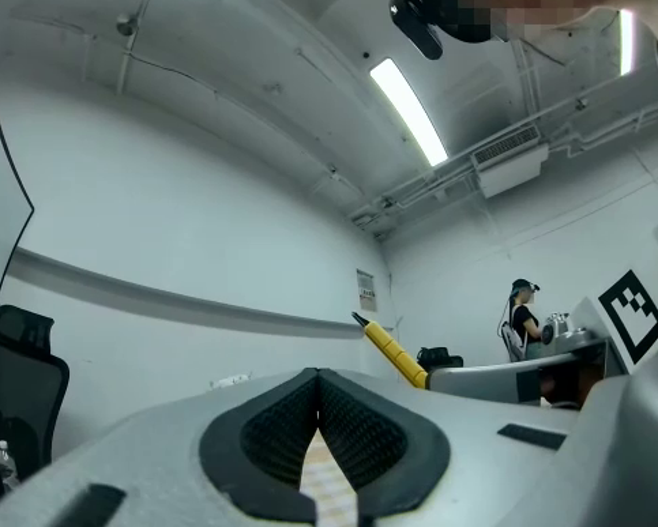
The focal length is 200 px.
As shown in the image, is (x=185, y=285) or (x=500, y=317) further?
(x=500, y=317)

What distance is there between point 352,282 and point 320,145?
164.4cm

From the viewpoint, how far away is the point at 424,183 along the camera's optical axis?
8.556ft

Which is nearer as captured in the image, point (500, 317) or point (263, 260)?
point (263, 260)

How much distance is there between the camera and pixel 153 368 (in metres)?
0.910

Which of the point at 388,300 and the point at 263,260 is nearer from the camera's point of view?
the point at 263,260

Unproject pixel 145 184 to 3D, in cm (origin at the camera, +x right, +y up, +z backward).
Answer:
(-127.6, 56.5, -107.2)

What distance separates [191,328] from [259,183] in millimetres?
1471

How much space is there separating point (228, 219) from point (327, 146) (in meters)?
1.427

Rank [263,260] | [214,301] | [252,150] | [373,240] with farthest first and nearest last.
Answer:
[373,240]
[252,150]
[263,260]
[214,301]

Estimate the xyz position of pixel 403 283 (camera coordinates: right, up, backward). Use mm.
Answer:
(1134, -306, -3020)

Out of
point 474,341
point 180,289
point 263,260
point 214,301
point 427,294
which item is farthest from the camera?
point 427,294

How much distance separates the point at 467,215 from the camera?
8.481ft

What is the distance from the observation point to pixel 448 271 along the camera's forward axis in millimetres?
2620

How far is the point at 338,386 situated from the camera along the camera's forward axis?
9.2 centimetres

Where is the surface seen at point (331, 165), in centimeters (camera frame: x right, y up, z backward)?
(3.8, 105.2, -208.1)

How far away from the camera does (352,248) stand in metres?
2.742

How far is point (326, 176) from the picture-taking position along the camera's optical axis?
216.4 cm

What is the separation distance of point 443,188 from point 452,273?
1.150 m

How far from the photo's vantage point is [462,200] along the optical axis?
8.756 feet

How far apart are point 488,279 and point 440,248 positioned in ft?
2.546

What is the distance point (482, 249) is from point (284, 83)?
2948 millimetres

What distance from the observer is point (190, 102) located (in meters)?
1.337
